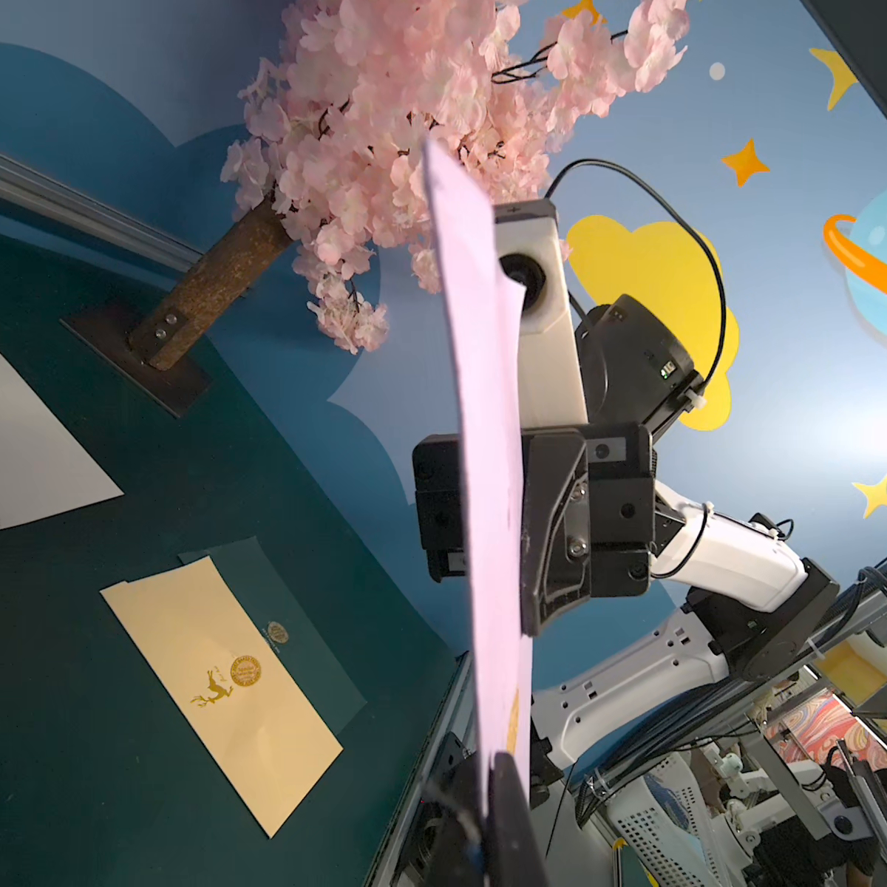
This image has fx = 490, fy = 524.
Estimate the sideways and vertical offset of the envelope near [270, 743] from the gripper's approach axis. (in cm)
Left by 18.0cm, down by 28.3cm.
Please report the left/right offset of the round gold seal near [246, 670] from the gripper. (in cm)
Left by 21.2cm.
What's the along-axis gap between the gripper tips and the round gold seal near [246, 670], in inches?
10.3in.
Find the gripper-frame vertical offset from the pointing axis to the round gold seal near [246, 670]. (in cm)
Down by 25.0cm.
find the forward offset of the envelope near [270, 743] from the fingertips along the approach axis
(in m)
0.218m.
